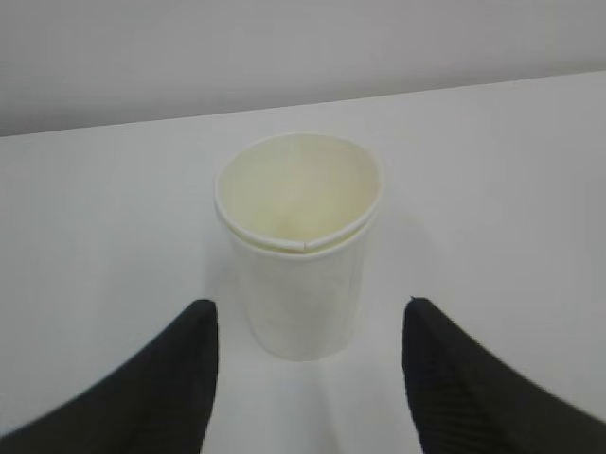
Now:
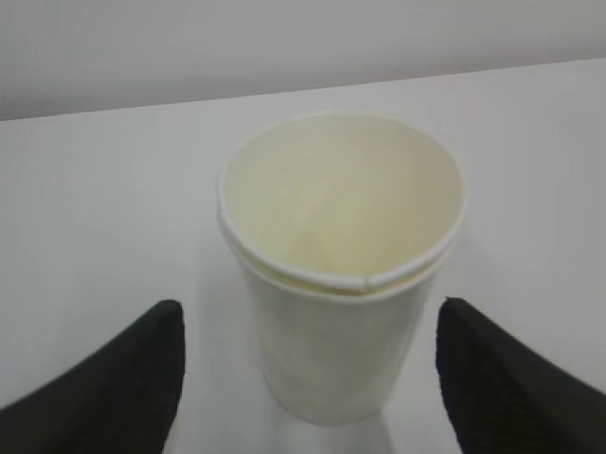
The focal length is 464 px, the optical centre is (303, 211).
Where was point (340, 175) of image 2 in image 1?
[307, 176]
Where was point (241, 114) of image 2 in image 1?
[242, 125]
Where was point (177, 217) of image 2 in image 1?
[188, 211]
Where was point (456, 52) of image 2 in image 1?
[432, 66]
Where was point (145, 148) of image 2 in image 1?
[161, 155]
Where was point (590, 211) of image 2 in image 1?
[526, 202]
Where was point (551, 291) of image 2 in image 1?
[482, 266]
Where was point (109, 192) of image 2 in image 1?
[132, 192]
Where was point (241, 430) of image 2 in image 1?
[236, 365]
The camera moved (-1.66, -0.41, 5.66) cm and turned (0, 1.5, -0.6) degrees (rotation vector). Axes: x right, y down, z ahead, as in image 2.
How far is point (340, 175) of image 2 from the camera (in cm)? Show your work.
Match in image 1: (307, 176)
Lens distortion: small
Without the rotation = (307, 176) rotated by (0, -1.5, 0.6) degrees = (295, 176)
Disparity in x = 295 - 340 = -45 px
Pixels from centre = 295 - 303 = -8 px
Depth = (focal length * move right - pixels from centre * move ahead) / disparity = (464 * (-1.66) - (-8) * 5.66) / (-45) = (-770.24 - (-45.28)) / (-45) = -724.96 / (-45) = 16.1 cm
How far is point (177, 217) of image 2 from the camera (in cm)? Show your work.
Match in image 1: (188, 211)
Lens distortion: small
Without the rotation = (188, 211) rotated by (0, -1.5, 0.6) degrees = (175, 210)
Disparity in y = 210 - 217 = -7 px, too small to triangulate
Depth by eye ~ 25.1 cm
